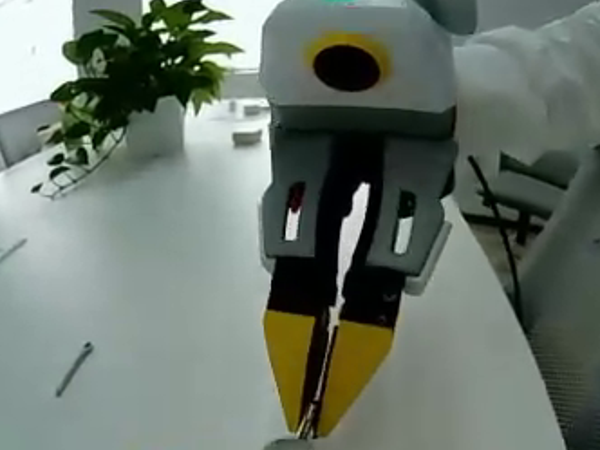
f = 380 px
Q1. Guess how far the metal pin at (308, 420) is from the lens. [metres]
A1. About 0.130 m from the camera.

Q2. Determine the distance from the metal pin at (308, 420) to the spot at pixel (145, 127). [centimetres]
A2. 73.9 cm or so.

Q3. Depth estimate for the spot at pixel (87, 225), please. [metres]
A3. About 0.455 m.

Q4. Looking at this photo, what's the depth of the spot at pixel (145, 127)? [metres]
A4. Depth: 0.733 m.

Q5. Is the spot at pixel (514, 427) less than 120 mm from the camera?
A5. no

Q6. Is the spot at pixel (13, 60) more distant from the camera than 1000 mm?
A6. yes

